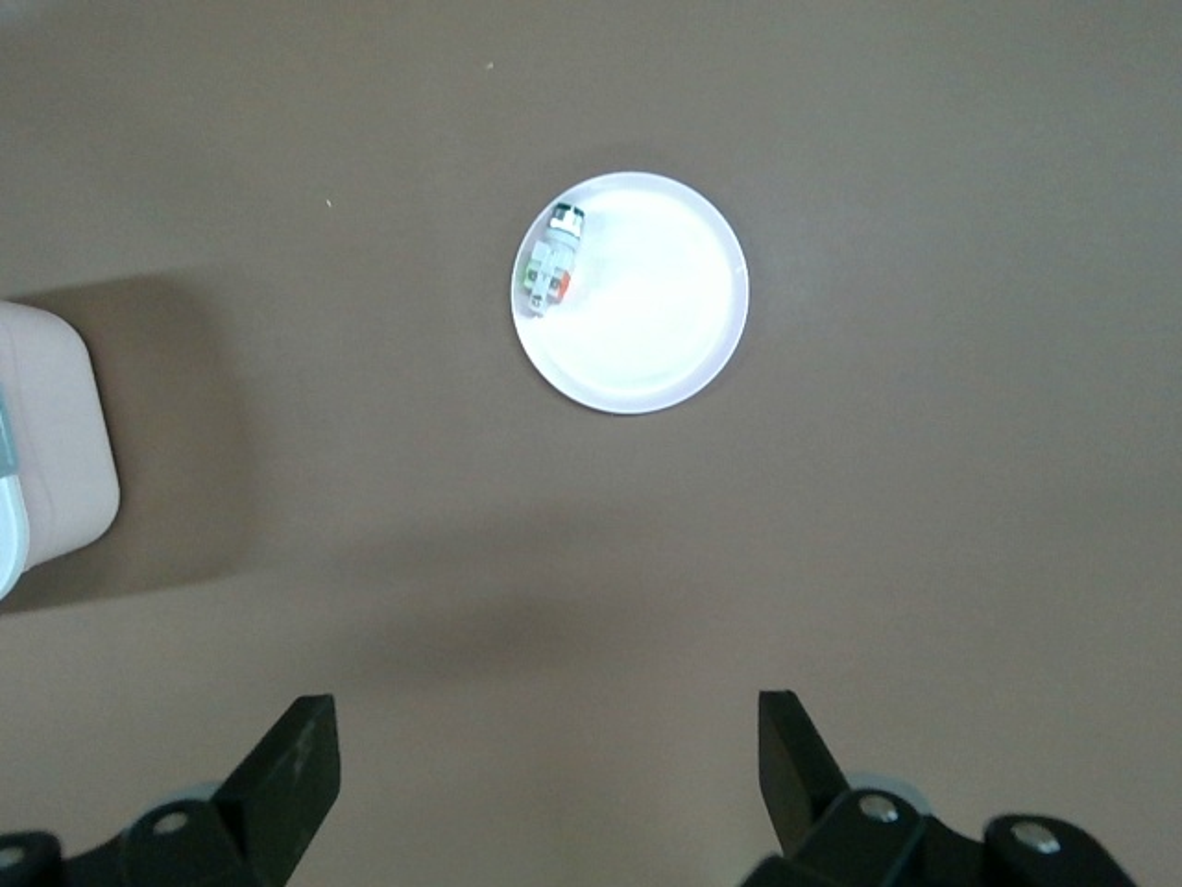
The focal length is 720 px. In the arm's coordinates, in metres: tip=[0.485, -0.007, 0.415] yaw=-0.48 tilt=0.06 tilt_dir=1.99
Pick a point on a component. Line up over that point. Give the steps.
Component: pixel (554, 267)
Spot straight below the gripper: (601, 478)
Error right in the picture ≈ -0.031 m
Error up in the picture ≈ 0.164 m
Picture right, in the arm's axes = (cos(yaw), sin(yaw)) = (cos(-0.48), sin(-0.48)) = (0.887, -0.462)
Picture up, in the arm's axes = (-sin(yaw), cos(yaw)) = (0.462, 0.887)
Move = error right * picture right + error up * picture up = -0.031 * (0.887, -0.462) + 0.164 * (0.462, 0.887) = (0.048, 0.160) m
Target = tip + move = (0.485, -0.007) + (0.048, 0.160) = (0.533, 0.153) m
Length of the move = sqrt(0.048^2 + 0.160^2) = 0.167 m
Lined up before the move (within 0.02 m)? 0.167 >= 0.02, so no
